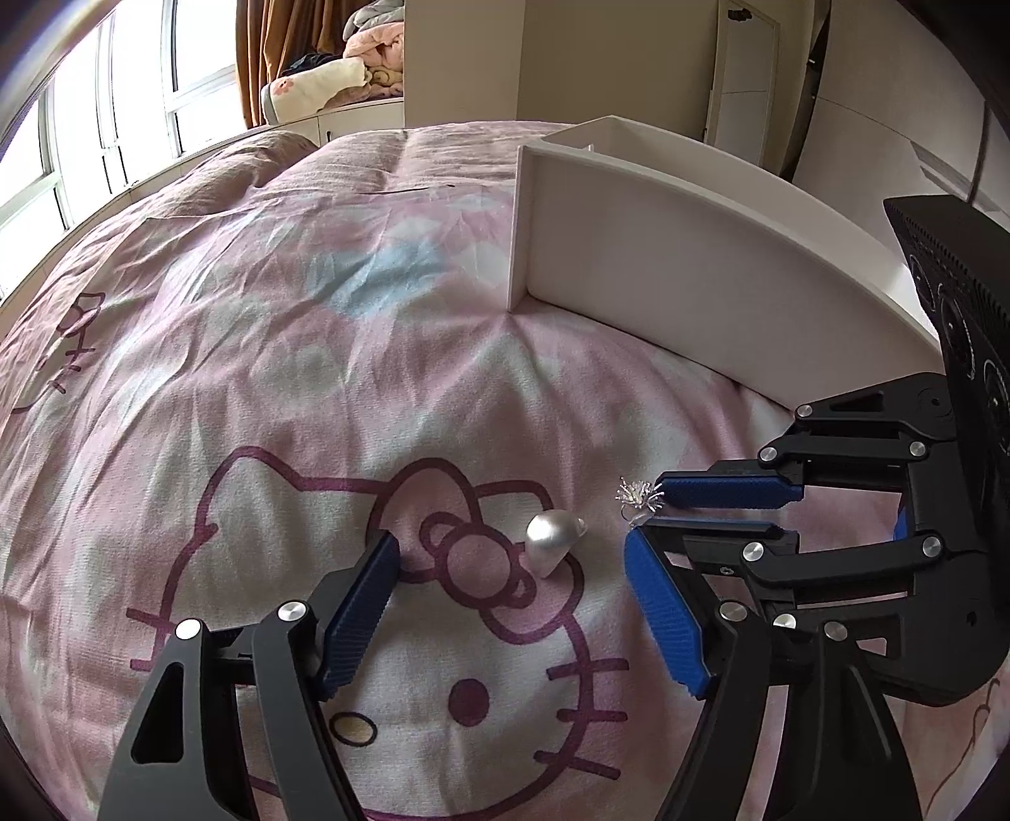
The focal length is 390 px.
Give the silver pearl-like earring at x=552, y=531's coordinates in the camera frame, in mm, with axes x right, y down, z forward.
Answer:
[15, 32, 130]
